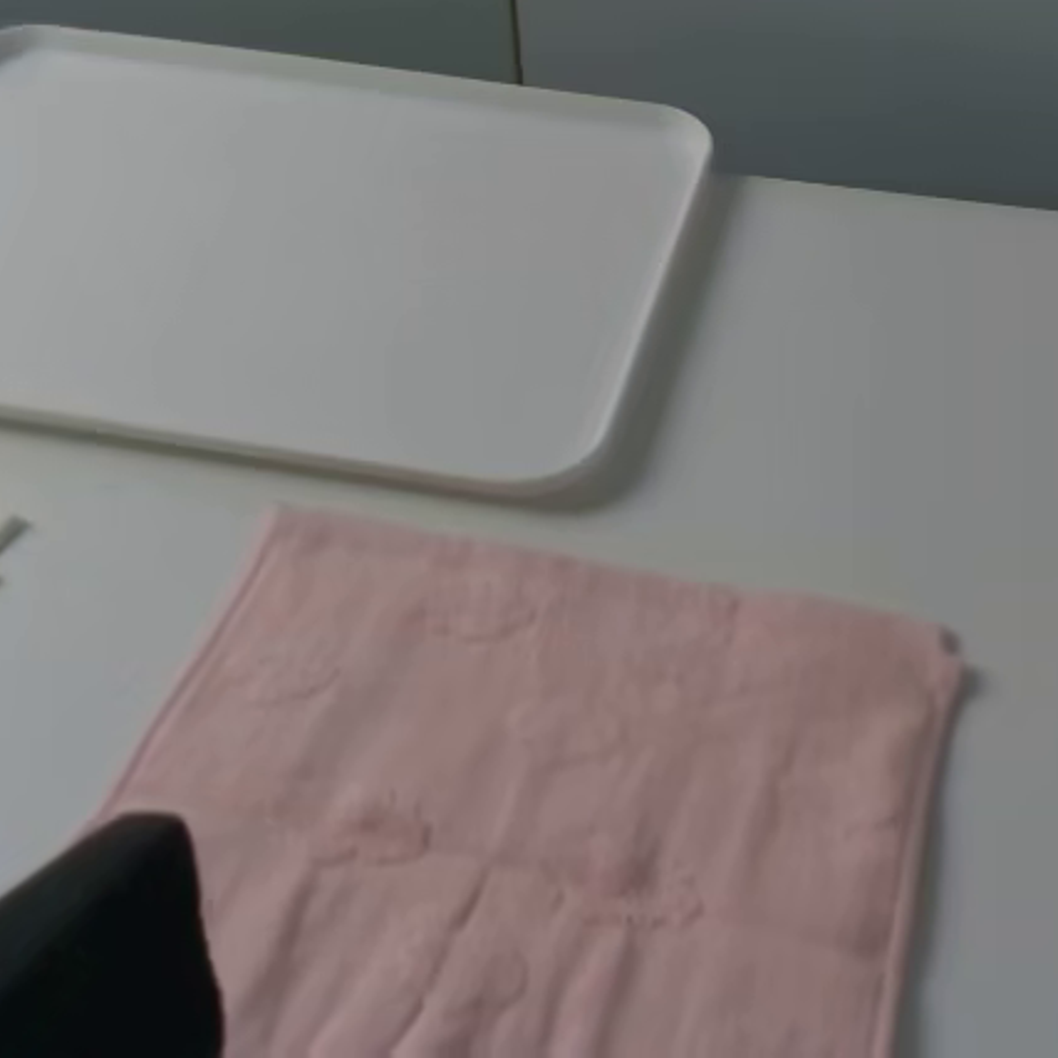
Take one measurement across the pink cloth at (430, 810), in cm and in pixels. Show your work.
Real size ≈ 23.1 cm
Edge pixels: (133, 759), (912, 893)
Size in pixels = sqrt((912 - 133)^2 + (893 - 759)^2) = 790 px
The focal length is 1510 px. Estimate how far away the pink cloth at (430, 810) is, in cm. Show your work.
Distance from the camera = focal length * real size / size in pixels = 1510 * 23.1 / 790 = 44.2 cm
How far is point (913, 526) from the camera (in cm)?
52.4
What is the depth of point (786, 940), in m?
0.418
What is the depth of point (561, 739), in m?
0.457
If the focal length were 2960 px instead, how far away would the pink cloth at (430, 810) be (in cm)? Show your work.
Distance from the camera = focal length * real size / size in pixels = 2960 * 23.1 / 790 = 86.6 cm
